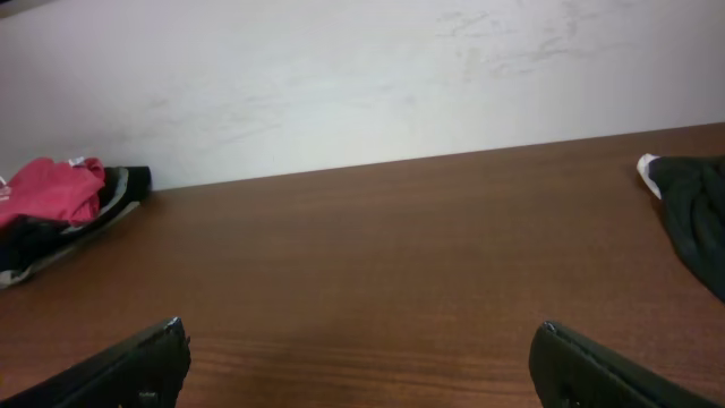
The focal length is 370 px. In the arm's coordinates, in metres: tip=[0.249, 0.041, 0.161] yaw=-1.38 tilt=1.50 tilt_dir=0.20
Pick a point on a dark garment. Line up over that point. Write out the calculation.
Dark garment: pixel (688, 177)
Going straight down, the gripper lands: below the picture
Error right in the picture ≈ 0.314 m
Error up in the picture ≈ 0.279 m
Picture right, in the arm's axes = (cos(yaw), sin(yaw)) = (cos(-1.38), sin(-1.38)) = (0.190, -0.982)
Picture up, in the arm's axes = (-sin(yaw), cos(yaw)) = (0.982, 0.190)
Move = error right × picture right + error up × picture up = 0.314 × (0.190, -0.982) + 0.279 × (0.982, 0.190) = (0.334, -0.255) m
Target = tip + move = (0.249, 0.041) + (0.334, -0.255) = (0.583, -0.214) m
Distance to move = √(0.334² + (-0.255)²) = 0.420 m
Already lined up (within 0.02 m)? 0.420 ≥ 0.02, so no
